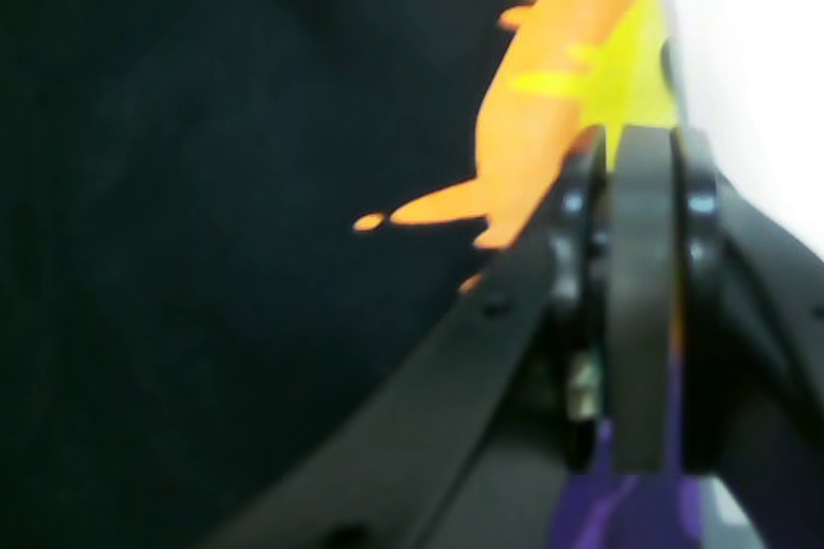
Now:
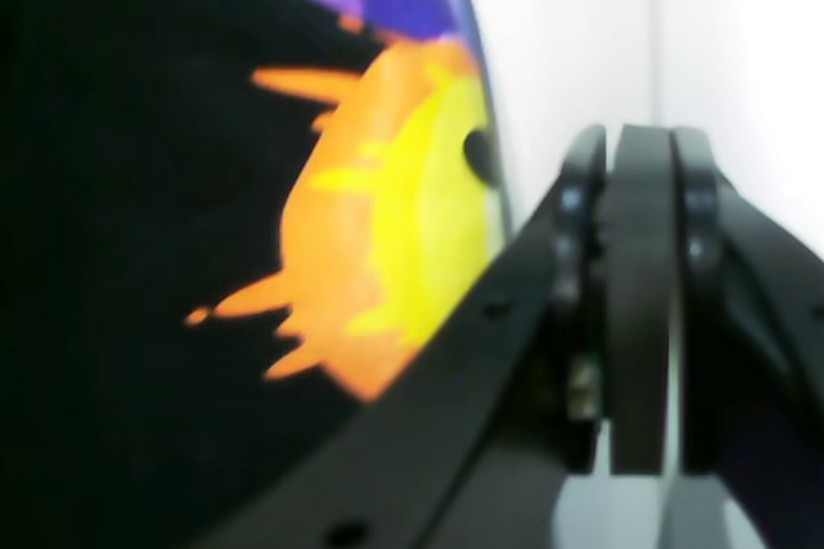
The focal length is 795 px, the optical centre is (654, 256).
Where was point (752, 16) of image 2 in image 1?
out of view
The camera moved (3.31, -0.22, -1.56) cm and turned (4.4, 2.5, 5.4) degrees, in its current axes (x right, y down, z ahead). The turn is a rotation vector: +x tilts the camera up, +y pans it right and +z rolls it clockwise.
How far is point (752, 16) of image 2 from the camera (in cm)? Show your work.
Same point in image 1: out of view, so can't triangulate
Depth by eye: about 19.5 cm
